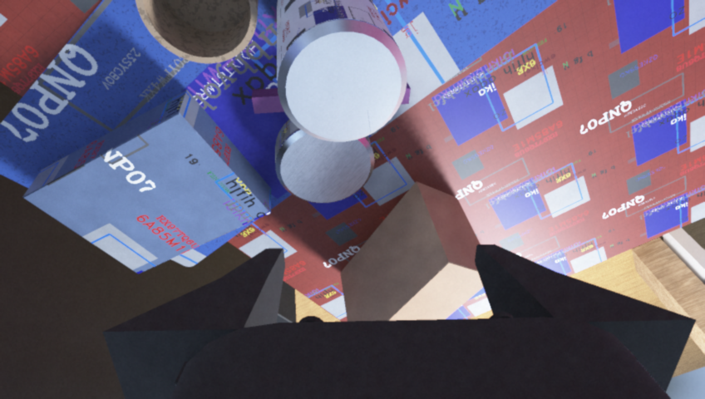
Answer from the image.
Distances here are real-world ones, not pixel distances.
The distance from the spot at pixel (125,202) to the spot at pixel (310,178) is 154 mm.
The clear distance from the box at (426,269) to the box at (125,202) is 130 mm.
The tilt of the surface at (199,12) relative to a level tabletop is 0 degrees.
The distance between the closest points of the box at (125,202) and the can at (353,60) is 88 mm.
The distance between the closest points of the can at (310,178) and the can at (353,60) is 41 mm.
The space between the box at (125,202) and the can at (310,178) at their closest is 24 mm.
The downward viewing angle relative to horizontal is 47 degrees.
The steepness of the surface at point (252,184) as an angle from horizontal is 90 degrees.
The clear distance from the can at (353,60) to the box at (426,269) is 157 mm.
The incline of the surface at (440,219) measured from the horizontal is 90 degrees.
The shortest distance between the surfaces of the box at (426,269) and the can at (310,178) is 65 mm.
